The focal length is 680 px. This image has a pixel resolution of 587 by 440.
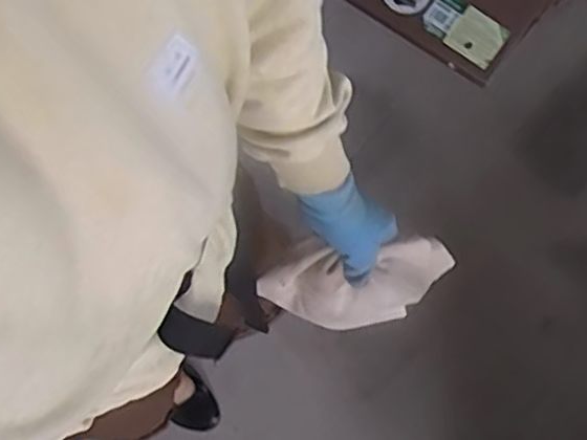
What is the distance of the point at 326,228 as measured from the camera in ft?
2.058

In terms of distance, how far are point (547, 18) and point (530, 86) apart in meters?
0.181

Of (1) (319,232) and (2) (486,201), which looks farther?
(2) (486,201)

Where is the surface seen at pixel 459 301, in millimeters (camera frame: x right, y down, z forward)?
(380, 186, 1553)

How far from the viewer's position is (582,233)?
1.567 m

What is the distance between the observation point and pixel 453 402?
1.497 metres

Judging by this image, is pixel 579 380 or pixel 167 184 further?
pixel 579 380

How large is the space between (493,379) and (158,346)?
46.49 inches

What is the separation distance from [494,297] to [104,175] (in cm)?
138.1

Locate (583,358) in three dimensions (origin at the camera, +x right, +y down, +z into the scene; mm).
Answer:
(631, 302, 1484)

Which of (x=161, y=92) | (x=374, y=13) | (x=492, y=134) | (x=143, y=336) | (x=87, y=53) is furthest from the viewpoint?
(x=492, y=134)

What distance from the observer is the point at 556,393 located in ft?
4.828

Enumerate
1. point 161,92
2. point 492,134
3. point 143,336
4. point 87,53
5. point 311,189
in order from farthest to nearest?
point 492,134, point 311,189, point 143,336, point 161,92, point 87,53

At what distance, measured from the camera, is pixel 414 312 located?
153.9cm

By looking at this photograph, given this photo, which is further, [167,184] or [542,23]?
[542,23]

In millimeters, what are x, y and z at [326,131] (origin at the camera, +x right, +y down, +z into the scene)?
(27, -72, 552)

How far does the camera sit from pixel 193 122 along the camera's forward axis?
325 mm

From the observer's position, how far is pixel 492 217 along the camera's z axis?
158.5cm

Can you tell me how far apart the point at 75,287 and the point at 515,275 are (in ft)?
4.567

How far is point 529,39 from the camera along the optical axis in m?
1.702

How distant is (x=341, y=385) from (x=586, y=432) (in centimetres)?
52.3

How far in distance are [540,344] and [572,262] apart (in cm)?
20.2

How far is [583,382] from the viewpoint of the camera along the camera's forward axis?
1471mm
